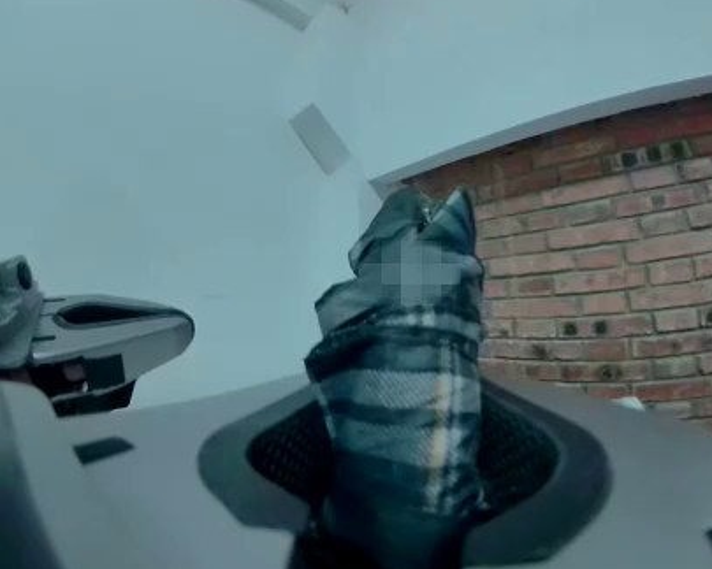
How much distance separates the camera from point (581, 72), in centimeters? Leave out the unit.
34.4
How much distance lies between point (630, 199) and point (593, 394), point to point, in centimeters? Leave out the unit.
51.4
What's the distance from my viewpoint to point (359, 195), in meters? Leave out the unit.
0.822
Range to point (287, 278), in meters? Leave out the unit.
0.812
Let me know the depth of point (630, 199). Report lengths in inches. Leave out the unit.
16.4
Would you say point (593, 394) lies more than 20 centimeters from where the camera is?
Yes
